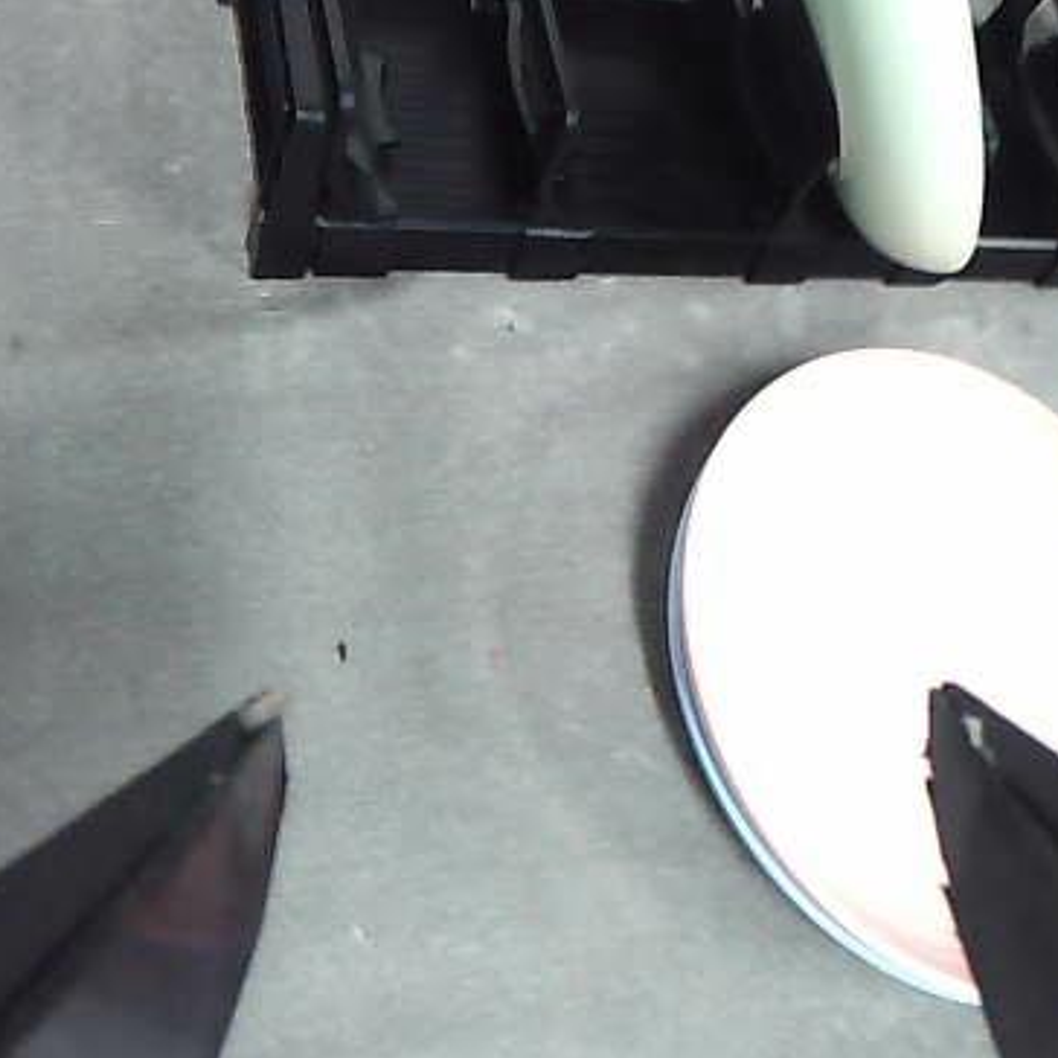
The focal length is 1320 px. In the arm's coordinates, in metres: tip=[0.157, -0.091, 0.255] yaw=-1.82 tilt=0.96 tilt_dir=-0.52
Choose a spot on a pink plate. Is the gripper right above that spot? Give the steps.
Pink plate: at (899, 527)
Where the gripper would land: (259, 1038)
Error right in the image ≈ 0.191 m
Error up in the image ≈ 0.164 m
Image right, in the arm's axes = (cos(yaw), sin(yaw)) = (cos(-1.82), sin(-1.82)) = (-0.247, -0.969)
Image up, in the arm's axes = (-sin(yaw), cos(yaw)) = (0.969, -0.247)
Move = error right × image right + error up × image up = 0.191 × (-0.247, -0.969) + 0.164 × (0.969, -0.247) = (0.112, -0.226) m
Goal = tip + move = (0.157, -0.091) + (0.112, -0.226) = (0.269, -0.317) m
Length of the move = √(0.112² + (-0.226)²) = 0.252 m
Lined up (within 0.02 m)? 0.252 ≥ 0.02, so no
